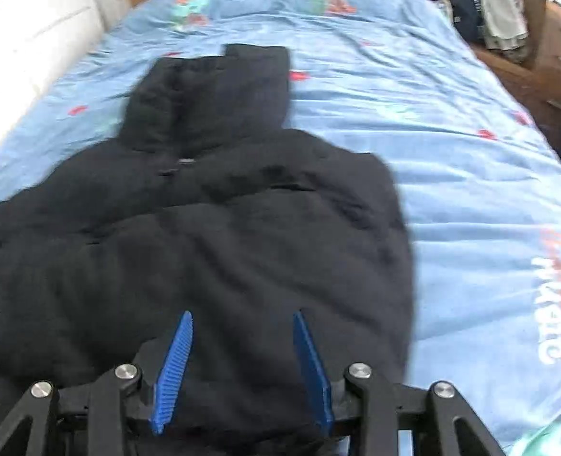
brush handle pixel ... No brush handle visible
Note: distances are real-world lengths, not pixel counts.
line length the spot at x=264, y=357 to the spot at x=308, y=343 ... 7.0 cm
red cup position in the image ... No red cup in this image
